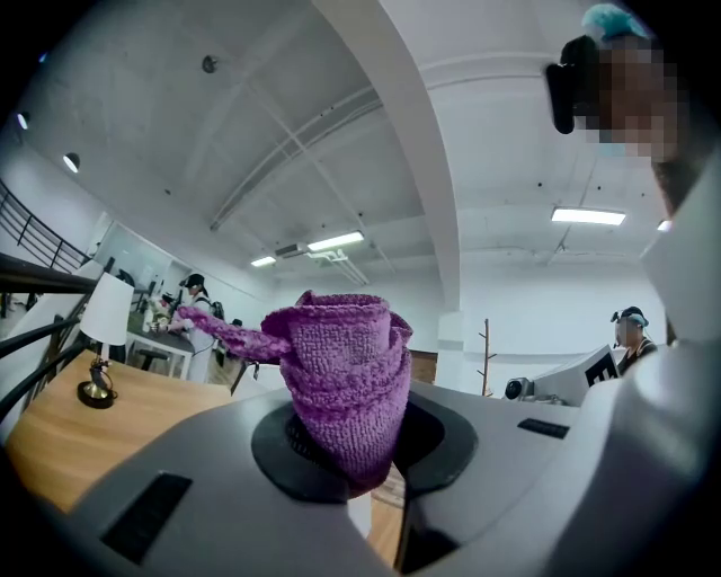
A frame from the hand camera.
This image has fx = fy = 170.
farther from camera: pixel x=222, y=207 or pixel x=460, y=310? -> Pixel x=222, y=207.
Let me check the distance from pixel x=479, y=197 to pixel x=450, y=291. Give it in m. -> Roughly 1.48m.
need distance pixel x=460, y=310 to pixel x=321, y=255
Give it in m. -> Roughly 2.73m.
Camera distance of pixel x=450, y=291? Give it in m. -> Roughly 2.14m.
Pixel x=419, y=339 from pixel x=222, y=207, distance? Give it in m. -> Roughly 5.35m.
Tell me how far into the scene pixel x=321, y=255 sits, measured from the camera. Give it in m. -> Roughly 3.25m.
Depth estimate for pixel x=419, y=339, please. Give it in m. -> Roughly 3.13m.
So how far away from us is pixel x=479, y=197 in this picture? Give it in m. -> Roughly 2.01m.
